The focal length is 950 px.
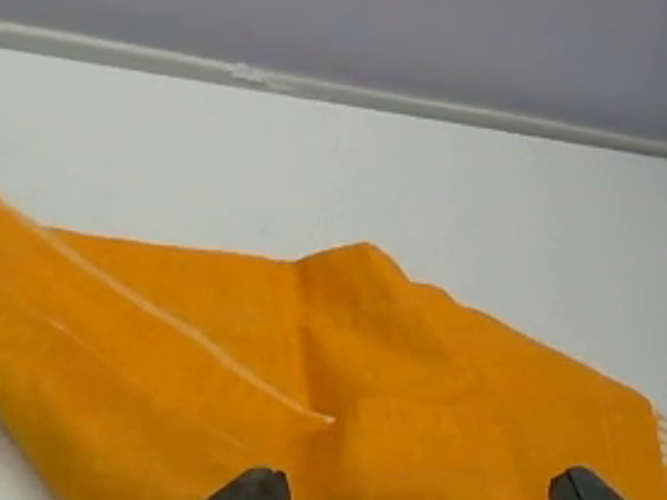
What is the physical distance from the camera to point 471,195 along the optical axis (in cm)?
75.4

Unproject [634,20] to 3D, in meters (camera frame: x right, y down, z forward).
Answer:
(0.261, -0.199, 0.827)

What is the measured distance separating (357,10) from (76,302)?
33.7 cm

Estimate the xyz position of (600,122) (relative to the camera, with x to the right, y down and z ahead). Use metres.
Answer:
(0.260, -0.124, 0.919)

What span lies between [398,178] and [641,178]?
0.295 meters

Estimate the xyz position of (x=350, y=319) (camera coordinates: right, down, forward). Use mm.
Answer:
(11, 43, 592)

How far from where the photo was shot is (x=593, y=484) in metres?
0.126

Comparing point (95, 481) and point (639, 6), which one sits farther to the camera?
point (639, 6)

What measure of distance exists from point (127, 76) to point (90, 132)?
0.229 ft

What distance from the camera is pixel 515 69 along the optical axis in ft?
2.736

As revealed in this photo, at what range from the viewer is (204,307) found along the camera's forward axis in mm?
560

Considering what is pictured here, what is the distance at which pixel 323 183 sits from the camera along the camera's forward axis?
0.686 metres

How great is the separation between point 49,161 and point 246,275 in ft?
0.433

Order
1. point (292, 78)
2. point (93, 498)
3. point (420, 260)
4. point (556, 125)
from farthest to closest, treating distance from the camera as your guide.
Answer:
point (556, 125)
point (292, 78)
point (420, 260)
point (93, 498)

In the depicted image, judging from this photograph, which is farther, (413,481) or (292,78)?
(292,78)

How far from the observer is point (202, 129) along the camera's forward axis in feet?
2.213

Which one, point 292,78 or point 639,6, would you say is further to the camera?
point 639,6

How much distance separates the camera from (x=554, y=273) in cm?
73.1

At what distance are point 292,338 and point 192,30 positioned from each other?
0.266 m

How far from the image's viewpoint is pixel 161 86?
0.687m

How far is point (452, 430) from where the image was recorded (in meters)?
0.534

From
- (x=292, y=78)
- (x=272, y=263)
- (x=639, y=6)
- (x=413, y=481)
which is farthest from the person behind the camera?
(x=639, y=6)

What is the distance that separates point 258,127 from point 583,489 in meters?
0.594
